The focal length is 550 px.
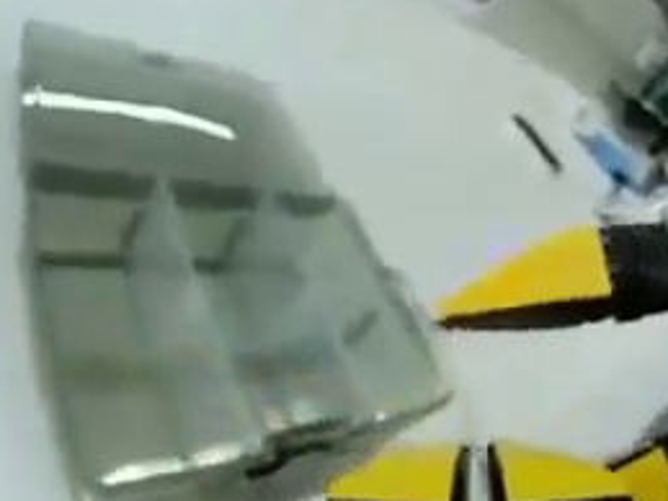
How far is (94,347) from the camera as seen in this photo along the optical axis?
203mm

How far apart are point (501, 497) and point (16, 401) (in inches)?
6.60

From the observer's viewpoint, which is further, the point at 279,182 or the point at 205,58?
the point at 205,58

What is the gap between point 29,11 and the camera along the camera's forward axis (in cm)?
29.4

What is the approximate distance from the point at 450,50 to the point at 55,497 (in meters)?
0.85

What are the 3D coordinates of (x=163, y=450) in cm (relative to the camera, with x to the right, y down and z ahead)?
(-6.8, 7.5, 19.2)

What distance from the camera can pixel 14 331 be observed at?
18.5 centimetres

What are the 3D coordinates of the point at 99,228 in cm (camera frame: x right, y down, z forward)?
(-10.1, -0.7, 21.9)

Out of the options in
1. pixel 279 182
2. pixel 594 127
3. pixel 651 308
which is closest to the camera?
pixel 651 308

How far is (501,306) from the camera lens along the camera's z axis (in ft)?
0.45

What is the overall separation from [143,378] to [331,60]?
39.9 cm

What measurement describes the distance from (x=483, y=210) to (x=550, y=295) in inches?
14.79

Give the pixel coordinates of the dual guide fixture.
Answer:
(202,290)

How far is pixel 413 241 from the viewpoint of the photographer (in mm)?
393

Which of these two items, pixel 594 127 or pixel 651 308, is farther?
pixel 594 127

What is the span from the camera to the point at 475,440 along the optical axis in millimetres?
288

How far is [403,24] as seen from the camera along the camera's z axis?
780 millimetres

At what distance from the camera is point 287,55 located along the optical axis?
0.47m
